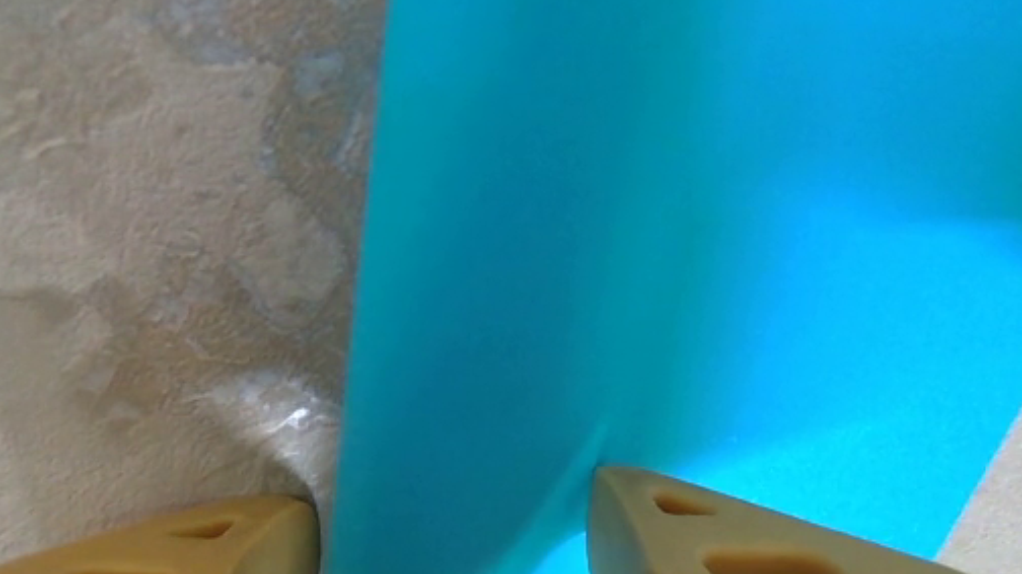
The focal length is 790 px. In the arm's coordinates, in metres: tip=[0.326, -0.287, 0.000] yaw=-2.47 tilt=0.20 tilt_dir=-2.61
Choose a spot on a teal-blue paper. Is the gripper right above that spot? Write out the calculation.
Teal-blue paper: pixel (724, 213)
Where the gripper would land: (432, 506)
Gap right in the picture ≈ 0.029 m
Gap up in the picture ≈ 0.038 m
Picture right, in the arm's axes = (cos(yaw), sin(yaw)) = (cos(-2.47), sin(-2.47)) = (-0.783, -0.622)
Picture up, in the arm's axes = (-sin(yaw), cos(yaw)) = (0.622, -0.783)
Move = gap right × picture right + gap up × picture up = 0.029 × (-0.783, -0.622) + 0.038 × (0.622, -0.783) = (0.001, -0.048) m
New position = tip + move = (0.326, -0.287) + (0.001, -0.048) = (0.327, -0.335) m
Length of the move = √(0.001² + (-0.048)²) = 0.048 m
Lined up (within 0.02 m)? 0.048 ≥ 0.02, so no
